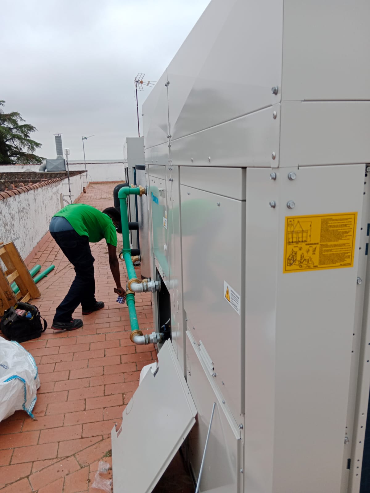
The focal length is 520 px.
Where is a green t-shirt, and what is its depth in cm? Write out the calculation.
Location: (90, 223)
Edges: (63, 208), (116, 238)
Size in the image = sqrt((116 - 63)^2 + (238 - 208)^2) = 61 px
True size ≈ 53.5 cm
Depth = focal length * true size / size in the image = 520 * 53.5 / 61 = 456.1 cm
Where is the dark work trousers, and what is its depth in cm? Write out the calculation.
Location: (82, 277)
Edges: (70, 321), (73, 229)
Size in the image = sqrt((73 - 70)^2 + (321 - 229)^2) = 92 px
True size ≈ 78.8 cm
Depth = focal length * true size / size in the image = 520 * 78.8 / 92 = 445.4 cm
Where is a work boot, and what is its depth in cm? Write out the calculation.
Location: (67, 325)
Edges: (51, 327), (83, 323)
Size in the image = sqrt((83 - 51)^2 + (327 - 323)^2) = 32 px
True size ≈ 27.1 cm
Depth = focal length * true size / size in the image = 520 * 27.1 / 32 = 440.4 cm
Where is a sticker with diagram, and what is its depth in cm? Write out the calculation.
Location: (319, 242)
Edges: (285, 252), (355, 232)
Size in the image = sqrt((355 - 285)^2 + (252 - 232)^2) = 73 px
True size ≈ 26.3 cm
Depth = focal length * true size / size in the image = 520 * 26.3 / 73 = 187.3 cm
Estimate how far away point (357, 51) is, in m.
1.822
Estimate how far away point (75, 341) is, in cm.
423.3
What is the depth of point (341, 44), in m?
1.814
